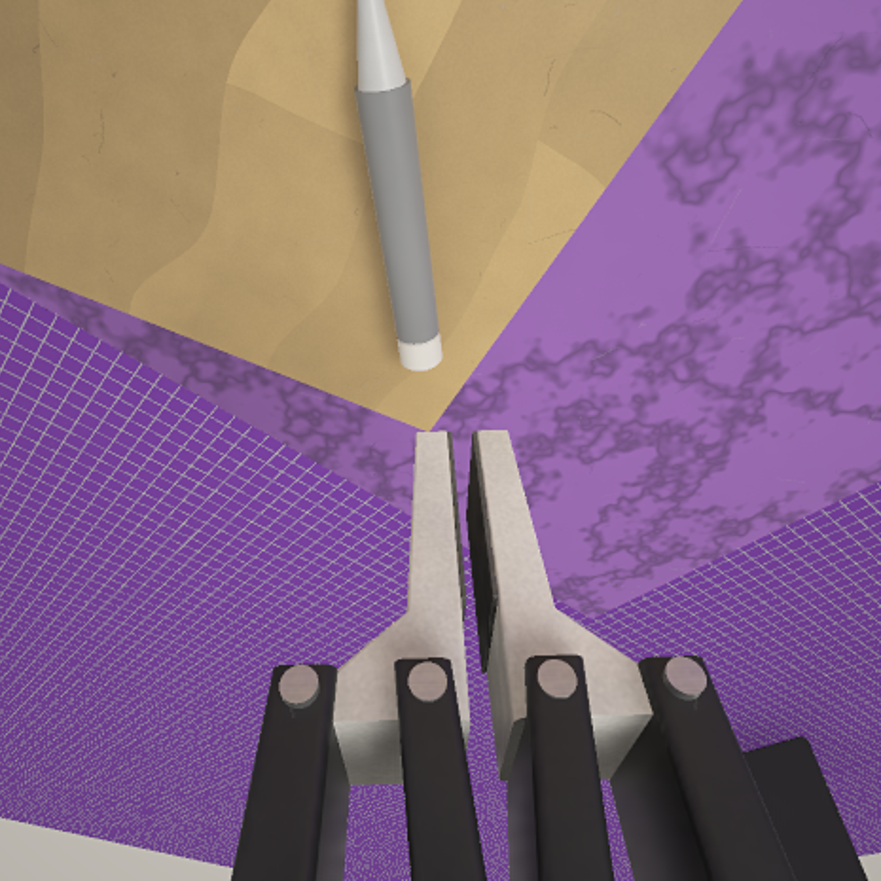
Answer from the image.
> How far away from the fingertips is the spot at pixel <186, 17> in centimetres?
13.9 cm
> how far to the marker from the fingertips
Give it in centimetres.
9.5 cm
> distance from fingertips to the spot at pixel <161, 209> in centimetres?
13.9 cm
